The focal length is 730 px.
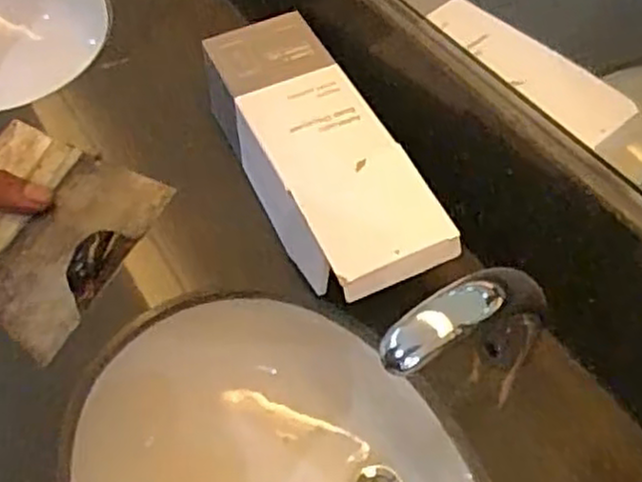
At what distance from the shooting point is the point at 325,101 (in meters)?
0.754

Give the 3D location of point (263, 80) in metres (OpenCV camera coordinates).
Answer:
(-0.063, -0.175, 0.777)

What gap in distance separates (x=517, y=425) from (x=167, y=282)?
367mm

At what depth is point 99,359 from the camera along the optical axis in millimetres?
735

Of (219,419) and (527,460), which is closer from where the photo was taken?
(527,460)

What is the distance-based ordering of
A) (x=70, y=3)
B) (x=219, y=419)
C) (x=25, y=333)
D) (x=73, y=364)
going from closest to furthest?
(x=25, y=333) < (x=73, y=364) < (x=219, y=419) < (x=70, y=3)

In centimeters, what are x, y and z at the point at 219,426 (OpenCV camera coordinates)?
(-11.0, 19.8, 81.0)

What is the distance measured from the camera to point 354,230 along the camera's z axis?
660 millimetres

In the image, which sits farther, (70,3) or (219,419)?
(70,3)

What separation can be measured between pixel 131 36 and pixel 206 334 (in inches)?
23.75

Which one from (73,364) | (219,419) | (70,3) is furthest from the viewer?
(70,3)

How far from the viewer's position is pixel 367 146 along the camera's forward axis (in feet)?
2.354

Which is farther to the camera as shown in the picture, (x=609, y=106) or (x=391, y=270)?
(x=609, y=106)

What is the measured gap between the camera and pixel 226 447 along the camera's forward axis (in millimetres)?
805

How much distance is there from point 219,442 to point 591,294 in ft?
1.349

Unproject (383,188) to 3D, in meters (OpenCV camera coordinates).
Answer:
(0.058, -0.050, 0.685)

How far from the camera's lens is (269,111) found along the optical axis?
29.35 inches

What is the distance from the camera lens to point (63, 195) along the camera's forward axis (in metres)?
0.394

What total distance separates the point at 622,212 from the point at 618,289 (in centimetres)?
13.4

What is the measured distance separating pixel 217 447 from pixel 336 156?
340 millimetres

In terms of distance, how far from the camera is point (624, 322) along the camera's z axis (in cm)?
67.7

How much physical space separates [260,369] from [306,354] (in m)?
0.054

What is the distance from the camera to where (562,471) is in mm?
677
